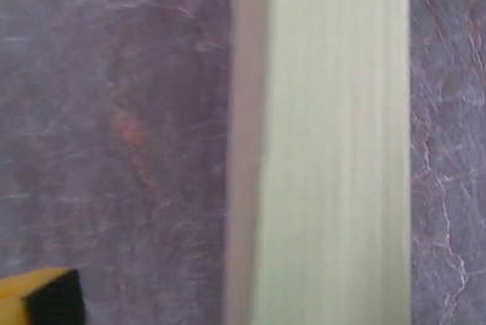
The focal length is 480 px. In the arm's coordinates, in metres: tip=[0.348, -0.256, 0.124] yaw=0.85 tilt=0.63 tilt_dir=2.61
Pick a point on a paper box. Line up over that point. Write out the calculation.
Paper box: pixel (335, 65)
Where the gripper would land: (311, 283)
Error right in the picture ≈ 0.007 m
Error up in the picture ≈ 0.047 m
Picture right, in the arm's axes = (cos(yaw), sin(yaw)) = (cos(0.85), sin(0.85)) = (0.660, 0.751)
Picture up, in the arm's axes = (-sin(yaw), cos(yaw)) = (-0.751, 0.660)
Move = error right × picture right + error up × picture up = 0.007 × (0.660, 0.751) + 0.047 × (-0.751, 0.660) = (-0.031, 0.036) m
Goal = tip + move = (0.348, -0.256) + (-0.031, 0.036) = (0.317, -0.220) m
Distance to move = √((-0.031)² + 0.036²) = 0.048 m
Lined up before the move (within 0.02 m)? 0.048 ≥ 0.02, so no
